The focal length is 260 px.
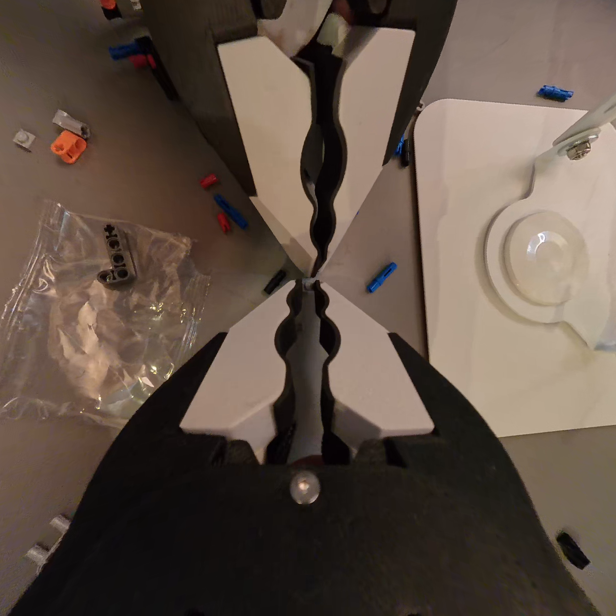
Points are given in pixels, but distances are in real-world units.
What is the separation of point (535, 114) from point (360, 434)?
261 mm

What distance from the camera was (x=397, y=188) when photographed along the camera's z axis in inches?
6.81

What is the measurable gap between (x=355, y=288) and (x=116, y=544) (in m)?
0.146

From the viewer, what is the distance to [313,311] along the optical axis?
6.27 inches

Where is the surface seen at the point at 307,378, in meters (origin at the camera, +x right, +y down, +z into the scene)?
(0.000, 0.043, 0.155)

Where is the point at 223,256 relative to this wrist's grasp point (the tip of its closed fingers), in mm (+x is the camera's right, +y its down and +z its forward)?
(-51, -16, 1)

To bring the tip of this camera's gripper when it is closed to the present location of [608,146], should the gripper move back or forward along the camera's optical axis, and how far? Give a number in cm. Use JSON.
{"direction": "forward", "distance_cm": 4.1}

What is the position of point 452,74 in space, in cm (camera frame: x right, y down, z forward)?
(10.4, -16.7, 18.5)

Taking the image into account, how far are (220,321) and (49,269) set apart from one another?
3.68 inches

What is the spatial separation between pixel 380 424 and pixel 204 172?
0.164 meters

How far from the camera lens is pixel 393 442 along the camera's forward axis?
0.061 meters

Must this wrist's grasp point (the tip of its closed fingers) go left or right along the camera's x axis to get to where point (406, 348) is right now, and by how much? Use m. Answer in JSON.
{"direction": "right", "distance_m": 0.033}

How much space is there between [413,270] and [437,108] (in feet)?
0.377

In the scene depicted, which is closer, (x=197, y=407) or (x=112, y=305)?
(x=197, y=407)

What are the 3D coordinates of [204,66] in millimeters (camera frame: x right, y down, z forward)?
(-27, -64, 68)

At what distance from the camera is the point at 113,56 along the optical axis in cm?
14.9

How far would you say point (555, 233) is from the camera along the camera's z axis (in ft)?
0.569

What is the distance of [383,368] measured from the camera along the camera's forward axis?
0.263 ft

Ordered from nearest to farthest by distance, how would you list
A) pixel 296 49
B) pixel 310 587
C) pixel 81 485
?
pixel 310 587 < pixel 296 49 < pixel 81 485

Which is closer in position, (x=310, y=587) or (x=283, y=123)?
(x=310, y=587)

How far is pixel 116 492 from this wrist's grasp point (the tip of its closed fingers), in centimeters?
12.0

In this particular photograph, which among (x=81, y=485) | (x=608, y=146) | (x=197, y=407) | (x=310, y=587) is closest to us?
(x=310, y=587)

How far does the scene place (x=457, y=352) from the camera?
16.7 centimetres

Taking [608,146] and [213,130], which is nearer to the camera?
[213,130]

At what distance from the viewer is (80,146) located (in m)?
0.144

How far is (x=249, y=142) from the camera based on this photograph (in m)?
0.084

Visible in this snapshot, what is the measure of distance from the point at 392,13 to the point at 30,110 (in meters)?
0.194
